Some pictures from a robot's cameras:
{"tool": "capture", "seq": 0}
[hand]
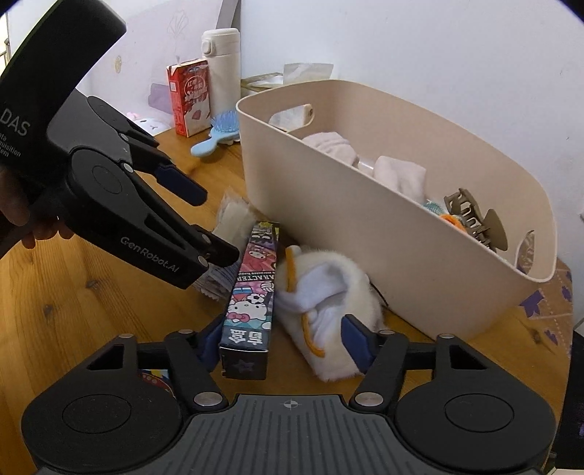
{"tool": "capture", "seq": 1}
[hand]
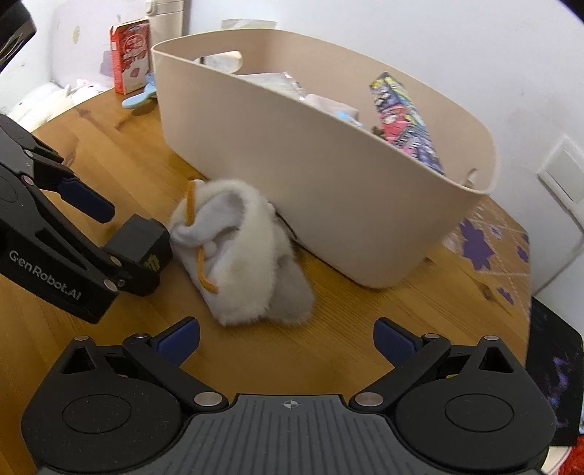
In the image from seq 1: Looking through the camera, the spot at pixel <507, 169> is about 12.5 inches away.
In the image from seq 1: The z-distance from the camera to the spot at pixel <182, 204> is 6.9 inches.
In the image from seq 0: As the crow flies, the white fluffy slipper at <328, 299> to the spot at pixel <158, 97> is 32.3 inches.
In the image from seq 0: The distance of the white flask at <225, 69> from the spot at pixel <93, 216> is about 15.2 inches.
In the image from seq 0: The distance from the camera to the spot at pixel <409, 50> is 12.2 inches.
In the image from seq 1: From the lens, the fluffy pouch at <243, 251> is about 6.1 inches away.
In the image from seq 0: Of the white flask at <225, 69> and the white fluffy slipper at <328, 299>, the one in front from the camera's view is the white fluffy slipper.
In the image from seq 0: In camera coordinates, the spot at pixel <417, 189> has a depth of 9.7 inches.
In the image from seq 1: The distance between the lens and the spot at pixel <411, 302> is 8.2 inches.
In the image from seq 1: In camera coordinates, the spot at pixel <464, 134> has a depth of 8.9 inches.
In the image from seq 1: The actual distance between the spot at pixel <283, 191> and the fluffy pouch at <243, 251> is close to 2.0 inches.
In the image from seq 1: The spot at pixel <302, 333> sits 6.9 inches from the camera.
